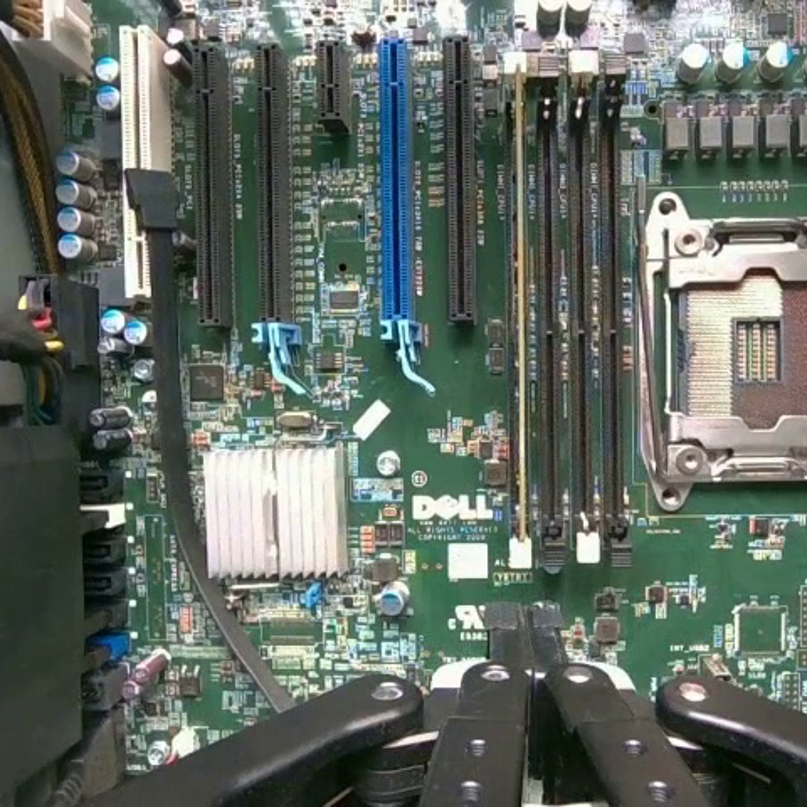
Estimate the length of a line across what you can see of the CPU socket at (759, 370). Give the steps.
Actual span ≈ 8.3 cm
Edges: (758, 220), (760, 482)
Span in the image = sqrt((760 - 758)^2 + (482 - 220)^2) = 262 px
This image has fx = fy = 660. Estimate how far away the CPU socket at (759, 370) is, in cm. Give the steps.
Depth = focal length * actual span / span in the image = 660 * 8.3 / 262 = 20.9 cm
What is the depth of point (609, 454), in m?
0.215
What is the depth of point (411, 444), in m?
0.220
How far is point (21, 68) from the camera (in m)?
0.201
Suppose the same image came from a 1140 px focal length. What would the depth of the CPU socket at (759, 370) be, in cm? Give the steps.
Depth = focal length * actual span / span in the image = 1140 * 8.3 / 262 = 36.1 cm
